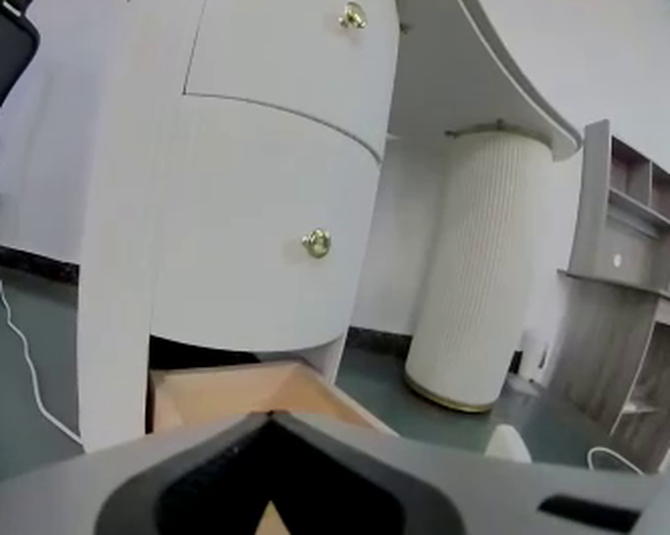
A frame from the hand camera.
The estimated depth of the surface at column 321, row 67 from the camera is 251 mm.
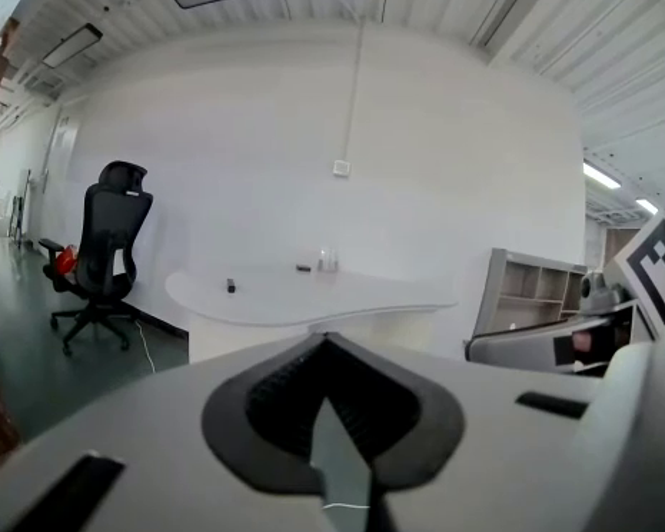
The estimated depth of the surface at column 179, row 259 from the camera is 1314 mm.
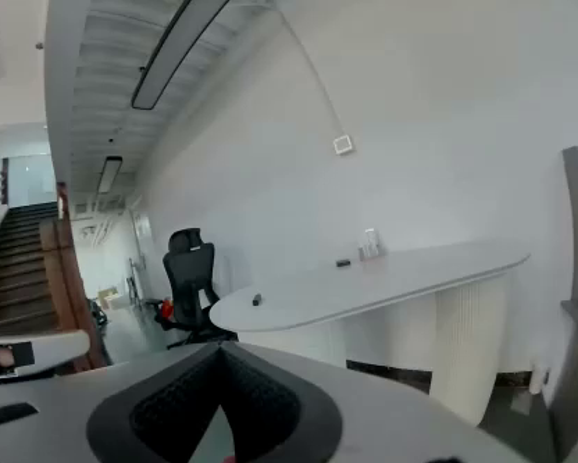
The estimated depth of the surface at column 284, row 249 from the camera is 1466 mm.
